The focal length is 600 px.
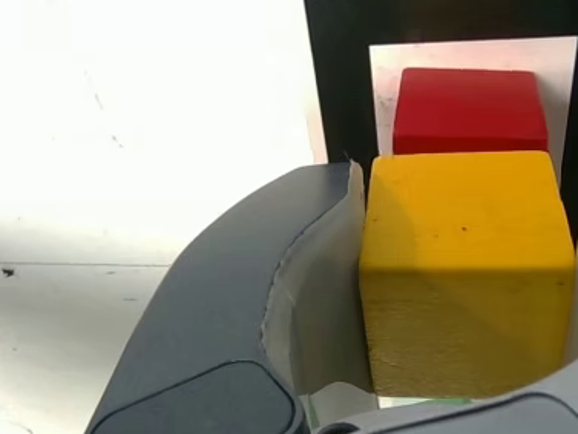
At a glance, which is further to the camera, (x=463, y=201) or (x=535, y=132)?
(x=535, y=132)

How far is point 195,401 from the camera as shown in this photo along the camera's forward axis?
0.241 ft

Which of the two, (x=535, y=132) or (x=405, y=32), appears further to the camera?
(x=405, y=32)

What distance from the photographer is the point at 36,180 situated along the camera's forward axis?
0.246m

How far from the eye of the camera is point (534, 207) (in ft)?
0.370

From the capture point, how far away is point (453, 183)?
0.404 ft

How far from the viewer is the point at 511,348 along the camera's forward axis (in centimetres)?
11.0

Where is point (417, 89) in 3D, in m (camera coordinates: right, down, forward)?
(0.038, -0.037, 0.172)

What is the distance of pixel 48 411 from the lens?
14.13 inches

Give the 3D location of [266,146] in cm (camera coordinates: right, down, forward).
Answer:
(-0.8, -2.5, 21.3)

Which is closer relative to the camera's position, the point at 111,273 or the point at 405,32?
the point at 405,32

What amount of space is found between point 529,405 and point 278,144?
0.530 ft

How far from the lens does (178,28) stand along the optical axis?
0.193m

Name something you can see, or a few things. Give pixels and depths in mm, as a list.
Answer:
- yellow cube (466, 270): 105 mm
- red cube (469, 111): 159 mm

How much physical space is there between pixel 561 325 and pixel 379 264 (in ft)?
0.118

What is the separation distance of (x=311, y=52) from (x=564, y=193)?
0.324 ft

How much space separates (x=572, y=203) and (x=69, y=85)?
0.179 meters

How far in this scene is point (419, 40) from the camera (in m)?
0.177
